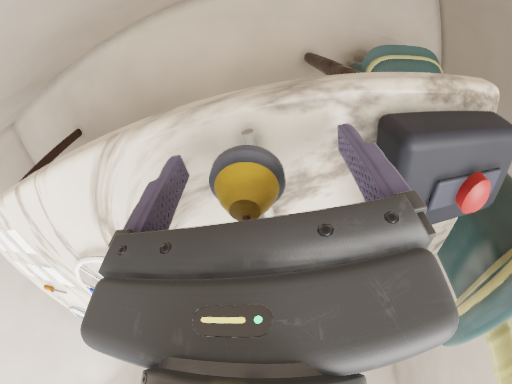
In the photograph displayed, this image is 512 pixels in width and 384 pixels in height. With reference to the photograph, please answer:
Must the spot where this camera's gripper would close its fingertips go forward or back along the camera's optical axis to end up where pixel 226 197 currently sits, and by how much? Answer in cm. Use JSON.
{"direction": "back", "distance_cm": 4.1}

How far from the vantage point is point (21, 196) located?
0.217 m

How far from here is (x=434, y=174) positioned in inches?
4.84

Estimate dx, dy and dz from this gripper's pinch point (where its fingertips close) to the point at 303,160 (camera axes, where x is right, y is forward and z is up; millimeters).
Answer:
(38, 29, -3)

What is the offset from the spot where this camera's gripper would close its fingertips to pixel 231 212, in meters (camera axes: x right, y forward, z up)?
(-0.014, -0.041, -0.039)

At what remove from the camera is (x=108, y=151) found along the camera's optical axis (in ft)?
0.569

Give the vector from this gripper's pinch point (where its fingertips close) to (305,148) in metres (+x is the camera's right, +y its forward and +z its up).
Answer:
(0.038, 0.022, 0.006)

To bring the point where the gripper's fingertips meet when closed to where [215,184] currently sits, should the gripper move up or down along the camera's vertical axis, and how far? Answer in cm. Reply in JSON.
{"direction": "down", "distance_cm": 2.5}

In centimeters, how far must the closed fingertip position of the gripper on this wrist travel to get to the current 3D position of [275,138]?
2.5

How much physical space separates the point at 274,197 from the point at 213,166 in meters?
0.037

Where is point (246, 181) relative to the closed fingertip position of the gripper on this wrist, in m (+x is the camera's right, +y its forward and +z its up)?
(-0.006, -0.044, -0.024)

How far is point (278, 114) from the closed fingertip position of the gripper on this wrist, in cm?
3.2

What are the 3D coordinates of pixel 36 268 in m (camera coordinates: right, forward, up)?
(-0.680, 0.411, -0.237)

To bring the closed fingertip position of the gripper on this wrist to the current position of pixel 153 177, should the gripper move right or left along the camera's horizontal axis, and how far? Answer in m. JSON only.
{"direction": "left", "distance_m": 0.098}

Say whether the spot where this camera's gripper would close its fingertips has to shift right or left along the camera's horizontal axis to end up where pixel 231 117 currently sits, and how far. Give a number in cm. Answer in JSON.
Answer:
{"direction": "left", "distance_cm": 2.0}

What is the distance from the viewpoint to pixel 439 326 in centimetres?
3.0

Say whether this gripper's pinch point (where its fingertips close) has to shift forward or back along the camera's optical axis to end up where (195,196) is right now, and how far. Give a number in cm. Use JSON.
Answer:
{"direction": "forward", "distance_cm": 5.7}

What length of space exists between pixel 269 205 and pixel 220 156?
0.122 ft

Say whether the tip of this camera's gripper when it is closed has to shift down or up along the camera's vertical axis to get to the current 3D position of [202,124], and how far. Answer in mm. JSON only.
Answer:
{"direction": "up", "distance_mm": 23}

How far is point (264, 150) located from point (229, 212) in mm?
37
